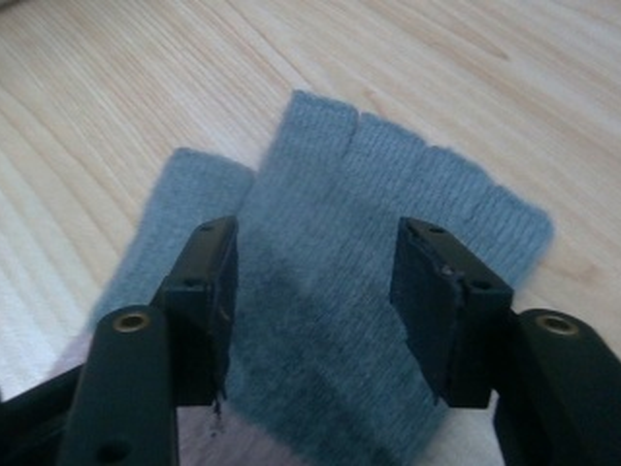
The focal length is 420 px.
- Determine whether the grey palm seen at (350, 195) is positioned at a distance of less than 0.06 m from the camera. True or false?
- False.
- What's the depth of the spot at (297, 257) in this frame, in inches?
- About 4.2 in.
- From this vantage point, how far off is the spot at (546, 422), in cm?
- About 5.5 cm.
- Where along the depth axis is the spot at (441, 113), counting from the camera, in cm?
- About 15.9 cm.
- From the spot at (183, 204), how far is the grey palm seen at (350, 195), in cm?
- About 4.6 cm.
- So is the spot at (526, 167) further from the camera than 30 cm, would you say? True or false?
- False.
